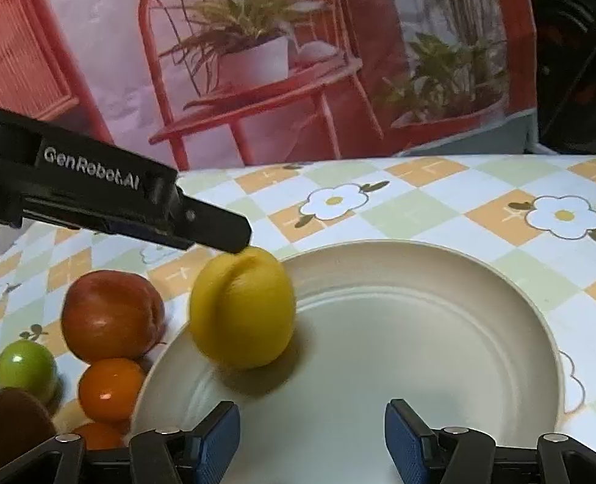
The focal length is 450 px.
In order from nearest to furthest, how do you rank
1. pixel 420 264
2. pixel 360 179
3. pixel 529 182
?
pixel 420 264 → pixel 529 182 → pixel 360 179

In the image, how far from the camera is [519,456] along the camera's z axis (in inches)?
3.21

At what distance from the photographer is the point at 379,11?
88.1 centimetres

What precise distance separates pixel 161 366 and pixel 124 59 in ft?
2.391

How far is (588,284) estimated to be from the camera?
0.717 ft

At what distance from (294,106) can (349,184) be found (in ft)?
1.923

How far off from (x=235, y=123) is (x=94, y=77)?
30.1 cm

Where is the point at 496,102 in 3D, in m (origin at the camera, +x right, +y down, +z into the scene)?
(0.503, -0.375, 1.060)

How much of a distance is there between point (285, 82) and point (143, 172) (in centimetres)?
81.2

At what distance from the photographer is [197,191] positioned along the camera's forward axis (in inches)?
18.76

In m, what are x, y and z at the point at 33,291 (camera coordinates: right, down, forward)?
(-0.274, 0.043, 0.412)

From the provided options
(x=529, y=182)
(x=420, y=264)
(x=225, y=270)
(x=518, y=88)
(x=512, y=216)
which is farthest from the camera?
(x=518, y=88)

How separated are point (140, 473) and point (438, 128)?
1097 mm

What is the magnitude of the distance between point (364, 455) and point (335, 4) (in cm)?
89.1

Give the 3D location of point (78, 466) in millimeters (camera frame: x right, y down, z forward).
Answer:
(-43, 41, 72)

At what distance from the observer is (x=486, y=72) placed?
101.4cm

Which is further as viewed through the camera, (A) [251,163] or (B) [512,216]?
(A) [251,163]

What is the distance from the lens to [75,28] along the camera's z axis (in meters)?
0.707

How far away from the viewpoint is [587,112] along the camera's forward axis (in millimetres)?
1025

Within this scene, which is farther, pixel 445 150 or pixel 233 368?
pixel 445 150

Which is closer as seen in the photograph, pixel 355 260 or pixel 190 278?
pixel 355 260

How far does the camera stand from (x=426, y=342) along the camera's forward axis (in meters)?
0.216

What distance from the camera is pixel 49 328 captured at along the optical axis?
0.345 metres
